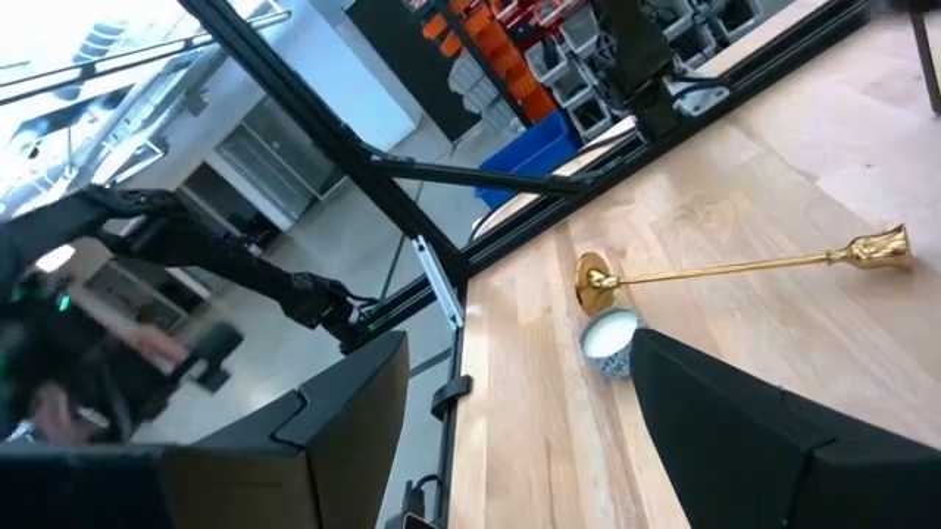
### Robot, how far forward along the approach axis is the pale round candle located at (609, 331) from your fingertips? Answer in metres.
0.280

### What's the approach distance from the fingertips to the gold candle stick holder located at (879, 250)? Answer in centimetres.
20.5

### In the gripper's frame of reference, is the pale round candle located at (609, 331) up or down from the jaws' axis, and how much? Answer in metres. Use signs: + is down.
0.145

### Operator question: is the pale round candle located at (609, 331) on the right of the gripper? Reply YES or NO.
YES

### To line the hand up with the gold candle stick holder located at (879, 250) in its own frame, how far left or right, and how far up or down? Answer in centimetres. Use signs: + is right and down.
[26.3, 4.4]

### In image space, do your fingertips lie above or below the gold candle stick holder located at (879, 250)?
below

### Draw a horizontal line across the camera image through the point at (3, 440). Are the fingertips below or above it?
above

